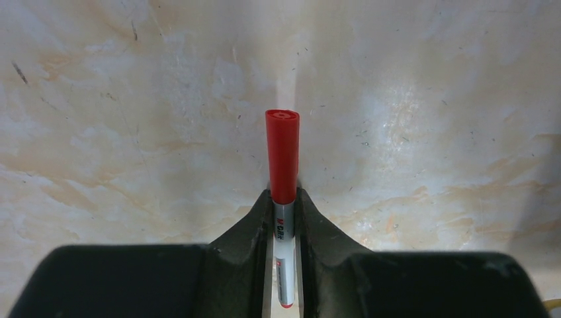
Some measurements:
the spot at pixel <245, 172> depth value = 15 centimetres
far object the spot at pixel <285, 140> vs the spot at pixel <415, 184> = the spot at pixel <415, 184>
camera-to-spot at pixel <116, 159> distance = 14 centimetres
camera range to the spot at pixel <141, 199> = 16 centimetres
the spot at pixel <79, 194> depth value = 16 centimetres
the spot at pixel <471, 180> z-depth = 14 centimetres
